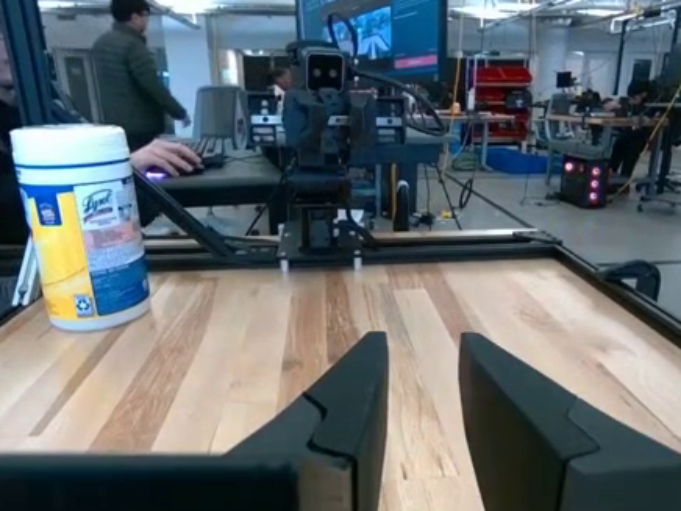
<question>Estimate how far from the lens the spot at (267, 38) is.</question>
<answer>Approximately 4.94 m.</answer>
<question>Tell me the depth offset from the spot at (606, 217) to the spot at (617, 196).</question>
<answer>Approximately 0.72 m.</answer>
<question>What distance separates the spot at (263, 200) from the camera?</question>
<answer>Approximately 1.16 m.</answer>
